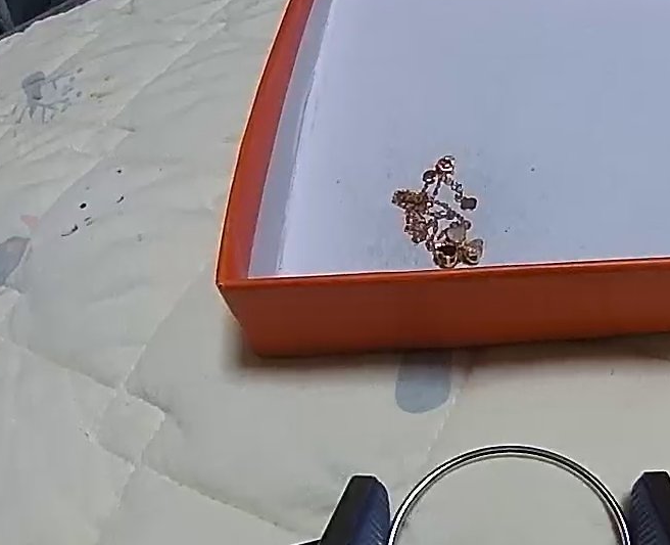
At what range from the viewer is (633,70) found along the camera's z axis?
7.78 inches

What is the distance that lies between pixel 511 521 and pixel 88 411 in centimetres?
10.9

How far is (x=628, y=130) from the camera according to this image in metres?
0.178

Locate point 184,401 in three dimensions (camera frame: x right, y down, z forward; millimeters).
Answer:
(-38, 30, 150)

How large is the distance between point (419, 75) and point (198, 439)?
141mm

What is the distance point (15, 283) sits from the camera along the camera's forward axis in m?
0.193

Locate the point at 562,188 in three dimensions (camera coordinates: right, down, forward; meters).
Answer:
(0.063, -0.024, 0.167)

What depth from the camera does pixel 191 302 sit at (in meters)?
0.168

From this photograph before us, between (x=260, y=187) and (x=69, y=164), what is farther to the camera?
(x=69, y=164)

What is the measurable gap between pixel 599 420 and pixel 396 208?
0.080 m

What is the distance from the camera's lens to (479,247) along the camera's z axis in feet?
0.521

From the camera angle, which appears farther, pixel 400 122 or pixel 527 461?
pixel 400 122

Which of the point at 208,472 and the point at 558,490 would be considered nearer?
the point at 558,490

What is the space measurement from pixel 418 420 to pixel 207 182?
0.107m

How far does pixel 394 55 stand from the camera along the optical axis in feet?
0.728

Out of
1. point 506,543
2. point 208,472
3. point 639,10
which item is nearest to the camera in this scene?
point 506,543

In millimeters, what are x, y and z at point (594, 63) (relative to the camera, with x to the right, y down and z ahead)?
(89, -77, 202)

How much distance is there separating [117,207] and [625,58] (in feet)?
0.605

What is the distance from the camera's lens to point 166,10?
0.297 metres

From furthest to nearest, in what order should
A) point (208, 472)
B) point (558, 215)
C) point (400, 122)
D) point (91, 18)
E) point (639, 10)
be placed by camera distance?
point (91, 18), point (639, 10), point (400, 122), point (558, 215), point (208, 472)

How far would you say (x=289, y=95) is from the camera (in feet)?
0.637

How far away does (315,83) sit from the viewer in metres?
0.219

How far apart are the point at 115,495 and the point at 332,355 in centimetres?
6.3
